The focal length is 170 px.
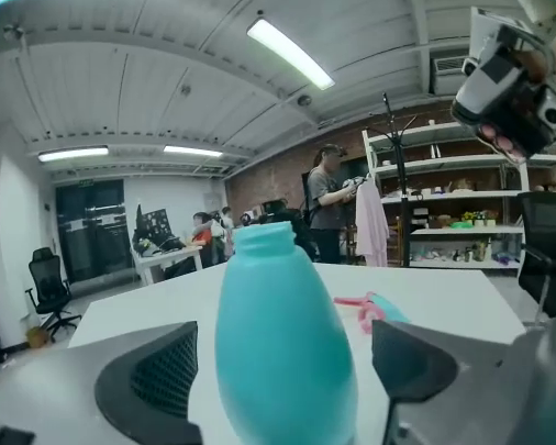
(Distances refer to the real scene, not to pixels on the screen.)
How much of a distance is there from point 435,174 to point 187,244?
3.408 metres

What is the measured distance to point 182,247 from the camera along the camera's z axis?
1.616m

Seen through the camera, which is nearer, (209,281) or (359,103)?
(209,281)

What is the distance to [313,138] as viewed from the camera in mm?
3337

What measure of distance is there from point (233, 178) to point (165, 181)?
205.8cm

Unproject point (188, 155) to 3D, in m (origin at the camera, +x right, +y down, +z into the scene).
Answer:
(-2.284, -1.753, 3.930)

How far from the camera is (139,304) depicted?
311 mm

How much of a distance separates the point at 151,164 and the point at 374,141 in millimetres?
4913

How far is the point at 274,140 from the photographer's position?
3997 millimetres

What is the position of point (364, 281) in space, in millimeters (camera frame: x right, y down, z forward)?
(179, 120, 303)

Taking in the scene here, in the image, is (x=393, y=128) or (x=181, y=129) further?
(x=181, y=129)

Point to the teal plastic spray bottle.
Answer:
(280, 324)

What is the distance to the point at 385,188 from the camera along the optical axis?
2.363 metres

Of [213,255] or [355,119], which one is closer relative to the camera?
[213,255]

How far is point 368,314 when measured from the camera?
0.164 m

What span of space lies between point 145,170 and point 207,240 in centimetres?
342.4

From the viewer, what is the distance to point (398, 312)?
15.6cm

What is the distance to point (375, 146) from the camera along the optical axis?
2159mm
